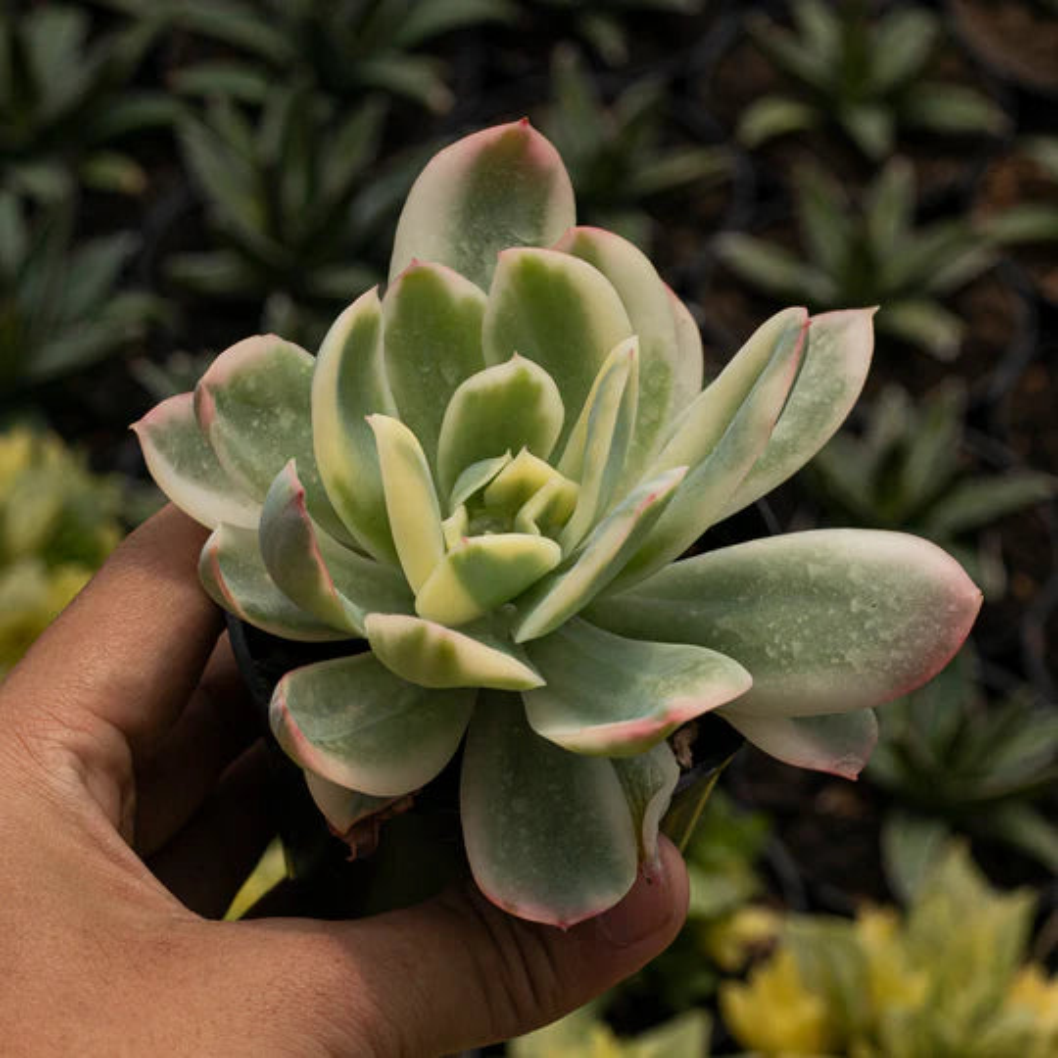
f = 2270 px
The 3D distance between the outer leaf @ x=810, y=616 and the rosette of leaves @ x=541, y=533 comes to 4.8 cm.
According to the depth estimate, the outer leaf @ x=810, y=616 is 38.1 cm from the camera.
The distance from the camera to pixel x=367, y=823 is 38.2 cm.
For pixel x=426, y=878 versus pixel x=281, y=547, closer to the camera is pixel x=281, y=547.
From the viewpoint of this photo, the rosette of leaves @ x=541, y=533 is 39.2 cm away.
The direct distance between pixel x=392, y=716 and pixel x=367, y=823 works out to 1.9 cm.
